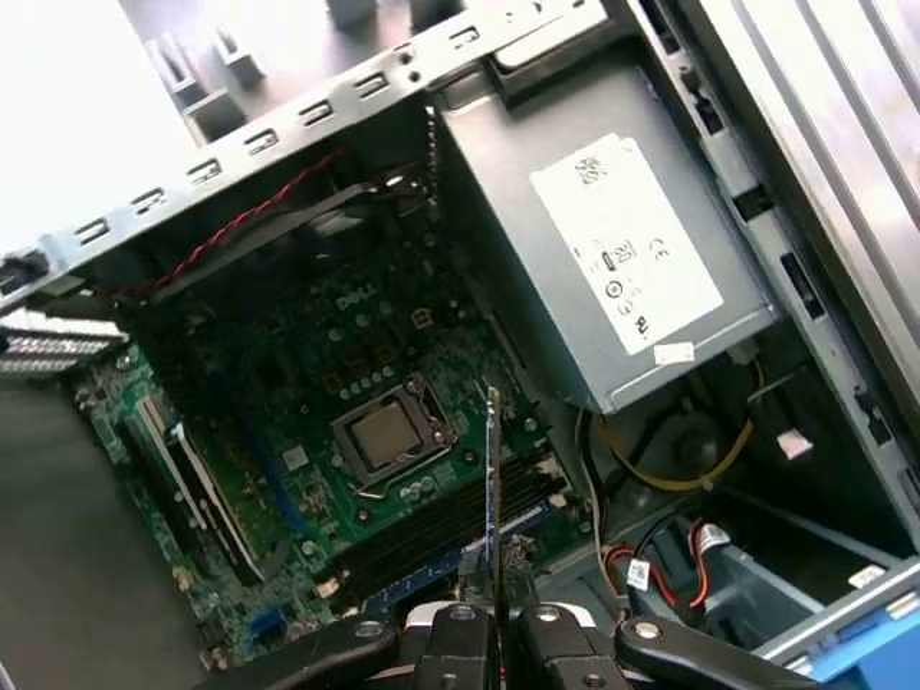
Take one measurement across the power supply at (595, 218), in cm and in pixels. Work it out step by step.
Actual span ≈ 12.0 cm
Edges: (537, 93), (671, 379)
Span in pixels = sqrt((671 - 537)^2 + (379 - 93)^2) = 316 px
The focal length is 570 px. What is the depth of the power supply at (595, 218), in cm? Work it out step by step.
Distance = focal length * actual span / span in pixels = 570 * 12.0 / 316 = 21.6 cm
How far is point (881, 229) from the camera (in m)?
0.204
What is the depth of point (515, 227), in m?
0.217
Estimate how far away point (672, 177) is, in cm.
21.8
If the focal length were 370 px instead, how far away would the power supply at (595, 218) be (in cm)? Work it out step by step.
Distance = focal length * actual span / span in pixels = 370 * 12.0 / 316 = 14.1 cm
